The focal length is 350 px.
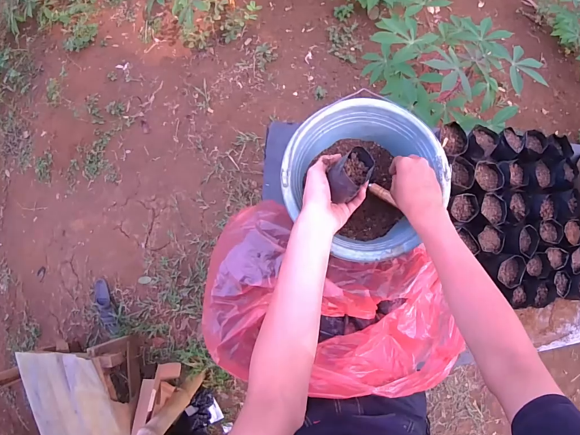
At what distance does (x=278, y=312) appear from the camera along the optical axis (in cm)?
41.9

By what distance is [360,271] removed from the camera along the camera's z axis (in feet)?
1.83

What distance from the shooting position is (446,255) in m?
0.41

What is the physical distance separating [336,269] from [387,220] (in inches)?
5.20

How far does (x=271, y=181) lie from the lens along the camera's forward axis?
67.3 cm

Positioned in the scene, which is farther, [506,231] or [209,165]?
[209,165]

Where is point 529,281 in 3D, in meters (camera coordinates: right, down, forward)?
(0.461, 0.130, 0.555)

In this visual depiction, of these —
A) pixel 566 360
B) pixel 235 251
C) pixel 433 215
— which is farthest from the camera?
pixel 566 360

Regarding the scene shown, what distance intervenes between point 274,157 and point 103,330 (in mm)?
1325

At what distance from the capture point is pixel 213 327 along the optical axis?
1.777ft

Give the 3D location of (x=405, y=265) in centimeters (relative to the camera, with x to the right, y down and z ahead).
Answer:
(19.0, 8.1, 55.6)

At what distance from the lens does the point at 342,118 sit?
55.0 centimetres

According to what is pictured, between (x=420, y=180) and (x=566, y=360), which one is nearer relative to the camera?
(x=420, y=180)

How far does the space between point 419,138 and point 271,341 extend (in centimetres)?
39.1

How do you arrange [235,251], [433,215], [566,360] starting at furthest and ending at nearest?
[566,360] → [235,251] → [433,215]

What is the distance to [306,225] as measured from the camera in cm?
46.8

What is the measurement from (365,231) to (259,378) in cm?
32.3

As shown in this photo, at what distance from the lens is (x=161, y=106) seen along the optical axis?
1627 millimetres

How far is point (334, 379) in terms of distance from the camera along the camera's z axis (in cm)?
50.3

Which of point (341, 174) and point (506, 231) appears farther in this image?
point (506, 231)

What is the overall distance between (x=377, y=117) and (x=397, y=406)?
1.739ft

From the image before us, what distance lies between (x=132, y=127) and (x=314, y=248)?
153.1cm

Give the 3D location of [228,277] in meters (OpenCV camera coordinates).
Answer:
(-0.096, 0.091, 0.528)
